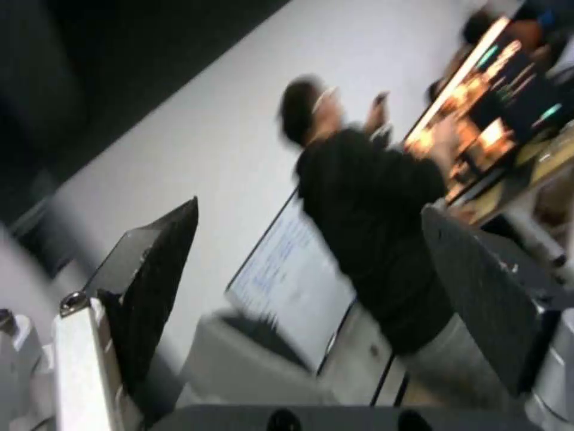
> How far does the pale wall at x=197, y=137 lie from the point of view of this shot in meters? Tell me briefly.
Close to 2.98 m.
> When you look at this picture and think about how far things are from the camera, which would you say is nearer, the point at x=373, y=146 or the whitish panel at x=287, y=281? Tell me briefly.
The point at x=373, y=146 is in front.
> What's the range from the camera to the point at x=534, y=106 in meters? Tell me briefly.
1.07 m.
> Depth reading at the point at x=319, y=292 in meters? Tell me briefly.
Maybe 2.62 m.
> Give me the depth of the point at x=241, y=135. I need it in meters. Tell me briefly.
I'd say 3.08 m.
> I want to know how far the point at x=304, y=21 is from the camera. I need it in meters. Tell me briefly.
3.60 m.
